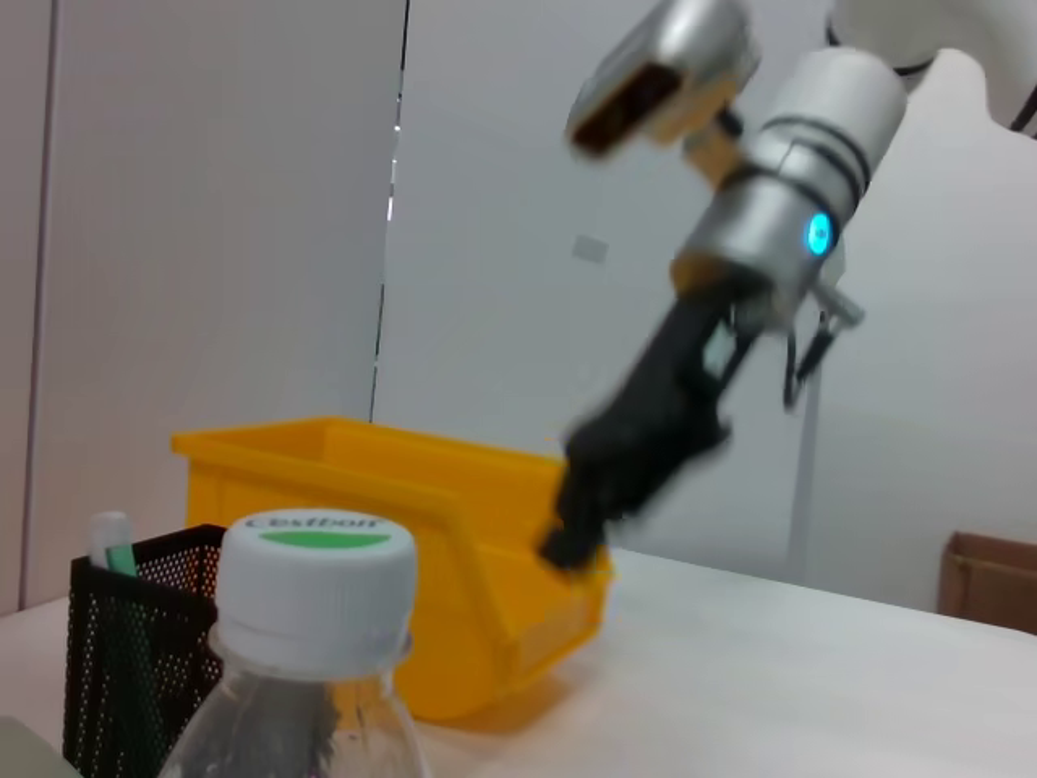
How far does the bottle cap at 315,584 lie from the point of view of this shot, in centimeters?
14.8 centimeters
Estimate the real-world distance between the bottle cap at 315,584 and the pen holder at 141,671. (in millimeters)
225 millimeters
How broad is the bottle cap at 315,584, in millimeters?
31 millimeters
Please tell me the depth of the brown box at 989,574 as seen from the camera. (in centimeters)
209.5 centimeters
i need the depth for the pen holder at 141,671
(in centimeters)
34.1 centimeters
